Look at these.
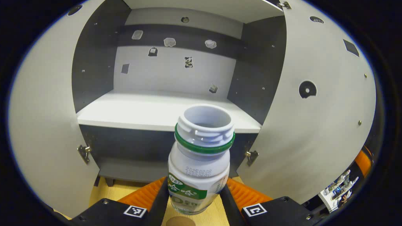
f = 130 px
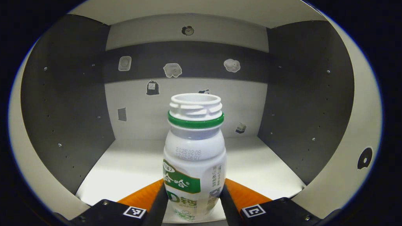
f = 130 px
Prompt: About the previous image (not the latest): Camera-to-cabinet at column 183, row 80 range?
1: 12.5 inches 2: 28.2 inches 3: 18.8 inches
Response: 3

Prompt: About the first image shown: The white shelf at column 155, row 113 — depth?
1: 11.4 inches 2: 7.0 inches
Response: 1

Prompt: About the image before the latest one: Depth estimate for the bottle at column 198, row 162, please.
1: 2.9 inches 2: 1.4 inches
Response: 1

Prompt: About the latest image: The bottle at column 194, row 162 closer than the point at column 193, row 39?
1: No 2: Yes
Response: 2

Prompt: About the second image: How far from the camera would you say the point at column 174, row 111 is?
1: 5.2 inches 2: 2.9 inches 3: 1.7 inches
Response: 2

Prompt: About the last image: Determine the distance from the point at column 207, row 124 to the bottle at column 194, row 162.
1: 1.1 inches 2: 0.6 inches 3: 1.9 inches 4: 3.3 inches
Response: 1

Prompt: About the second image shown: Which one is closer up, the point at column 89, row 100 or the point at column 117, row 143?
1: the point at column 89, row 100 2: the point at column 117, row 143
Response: 1

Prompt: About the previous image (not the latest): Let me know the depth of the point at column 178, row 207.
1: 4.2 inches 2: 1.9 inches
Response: 1

